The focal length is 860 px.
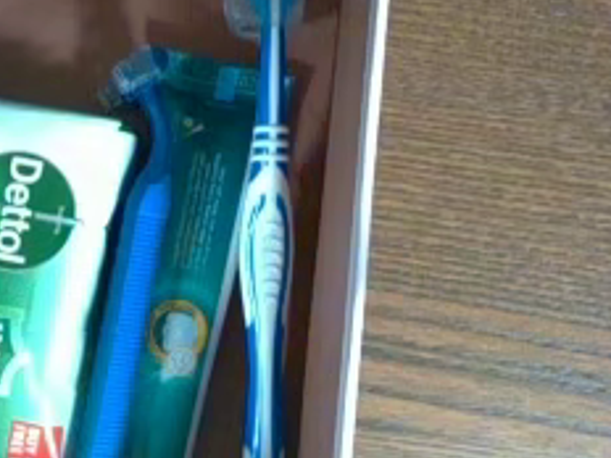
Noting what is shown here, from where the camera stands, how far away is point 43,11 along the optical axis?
0.225m

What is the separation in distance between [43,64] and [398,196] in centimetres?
10.2

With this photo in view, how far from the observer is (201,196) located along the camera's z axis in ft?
0.670

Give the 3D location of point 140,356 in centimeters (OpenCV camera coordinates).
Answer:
(-4.0, 3.1, 20.3)

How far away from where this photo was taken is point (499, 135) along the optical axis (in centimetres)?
23.3

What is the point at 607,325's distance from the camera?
0.234 m

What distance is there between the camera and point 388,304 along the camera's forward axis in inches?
9.10

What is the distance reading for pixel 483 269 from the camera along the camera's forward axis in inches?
9.16

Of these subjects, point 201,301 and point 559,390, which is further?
point 559,390

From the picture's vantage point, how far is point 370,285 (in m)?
0.231

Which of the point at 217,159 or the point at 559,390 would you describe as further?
the point at 559,390

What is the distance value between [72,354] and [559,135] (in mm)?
138

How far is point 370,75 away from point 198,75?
0.078 metres

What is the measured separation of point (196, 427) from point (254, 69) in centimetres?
8.9

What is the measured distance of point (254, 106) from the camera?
0.676 feet

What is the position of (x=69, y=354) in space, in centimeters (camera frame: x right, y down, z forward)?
(-5.6, 2.9, 19.7)

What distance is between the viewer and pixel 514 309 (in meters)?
0.233

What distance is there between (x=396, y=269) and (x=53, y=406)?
3.73 inches

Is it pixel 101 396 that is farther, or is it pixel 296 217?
pixel 296 217

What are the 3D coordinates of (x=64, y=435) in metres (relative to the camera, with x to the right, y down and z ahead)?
(-0.058, 0.049, 0.200)

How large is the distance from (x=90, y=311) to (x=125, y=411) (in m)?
0.026
